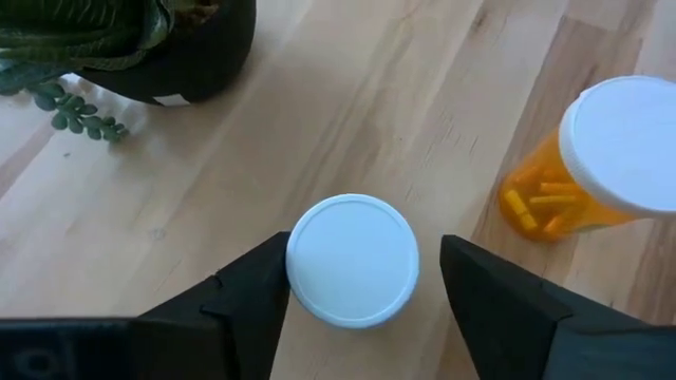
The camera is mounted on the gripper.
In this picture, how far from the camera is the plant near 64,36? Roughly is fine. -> 10 cm.
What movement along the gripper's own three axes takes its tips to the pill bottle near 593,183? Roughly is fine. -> Right: 6 cm / up: 3 cm / back: 0 cm.
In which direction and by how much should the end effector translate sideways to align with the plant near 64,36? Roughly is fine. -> Left: 9 cm.
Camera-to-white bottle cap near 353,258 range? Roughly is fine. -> 9 cm.
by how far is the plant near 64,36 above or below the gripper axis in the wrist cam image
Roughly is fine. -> Up: 6 cm.
